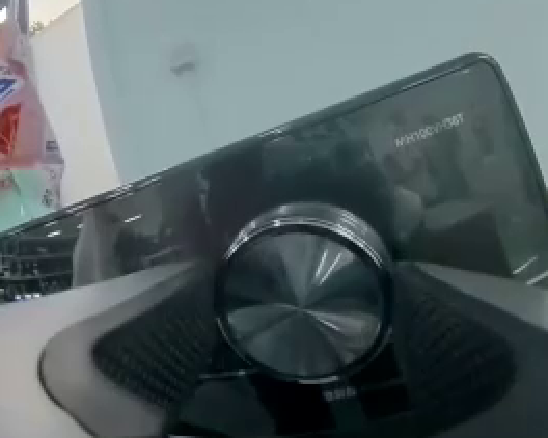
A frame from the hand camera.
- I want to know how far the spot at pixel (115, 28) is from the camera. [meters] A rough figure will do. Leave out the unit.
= 0.96
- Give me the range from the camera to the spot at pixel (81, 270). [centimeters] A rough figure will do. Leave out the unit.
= 14
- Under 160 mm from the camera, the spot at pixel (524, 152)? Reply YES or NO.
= YES
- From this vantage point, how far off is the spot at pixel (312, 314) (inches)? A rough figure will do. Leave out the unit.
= 4
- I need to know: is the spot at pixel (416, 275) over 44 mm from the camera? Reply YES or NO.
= YES
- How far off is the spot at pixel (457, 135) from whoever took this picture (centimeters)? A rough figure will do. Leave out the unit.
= 10
